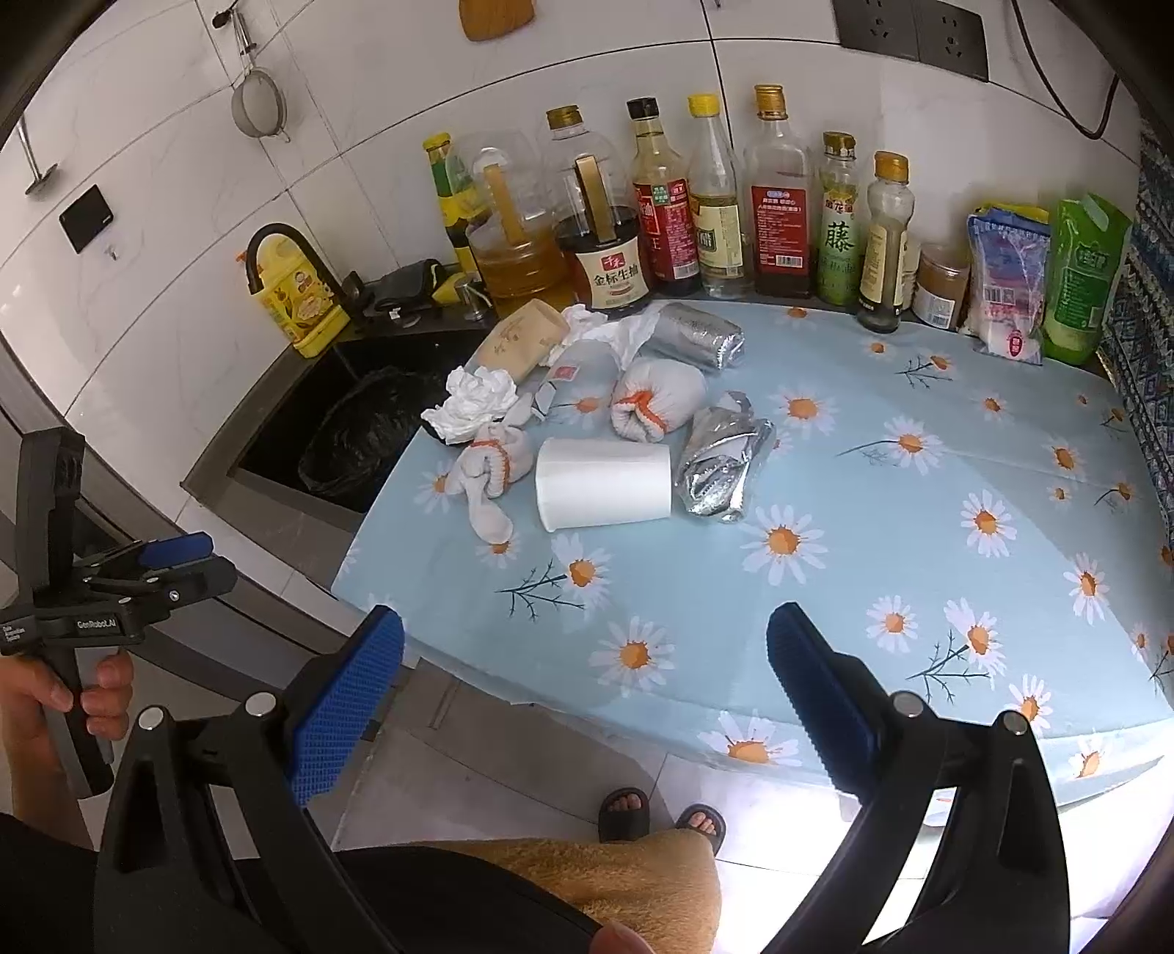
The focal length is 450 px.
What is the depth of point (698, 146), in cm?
35.4
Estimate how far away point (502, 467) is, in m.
0.359
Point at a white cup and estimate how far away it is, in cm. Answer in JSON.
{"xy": [585, 481], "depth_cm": 30.1}
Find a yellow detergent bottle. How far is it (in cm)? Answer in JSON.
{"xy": [295, 296], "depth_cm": 64.3}
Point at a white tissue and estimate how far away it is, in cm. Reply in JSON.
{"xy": [483, 395], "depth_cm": 37.5}
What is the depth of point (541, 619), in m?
0.313
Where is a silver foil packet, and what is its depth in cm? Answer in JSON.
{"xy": [727, 442], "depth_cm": 29.5}
